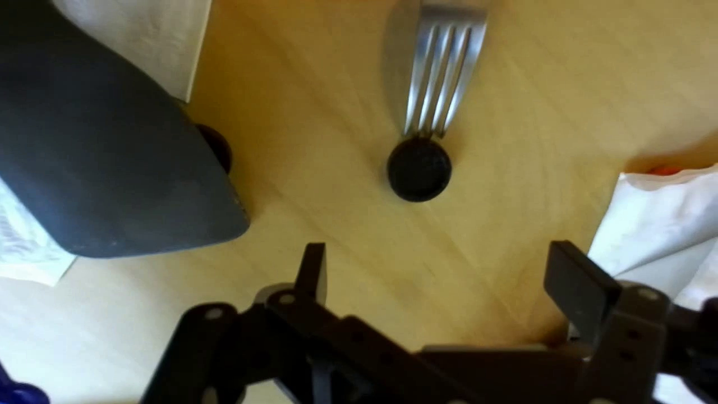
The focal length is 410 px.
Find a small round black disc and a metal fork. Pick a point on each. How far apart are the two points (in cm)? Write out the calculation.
Small round black disc: at (419, 163), depth ≈ 19.4 cm
Metal fork: at (452, 23), depth ≈ 15.6 cm
Difference in the image plane ≈ 5.0 cm
Depth difference = 19.4 − 15.6 = 3.8 cm
Straight-line distance = √(difference in the image plane² + depth difference²) = √(5.0² + 3.8²) = 6.3 cm
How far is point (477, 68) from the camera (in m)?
0.181
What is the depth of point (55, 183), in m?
0.176
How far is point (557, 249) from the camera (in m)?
0.151
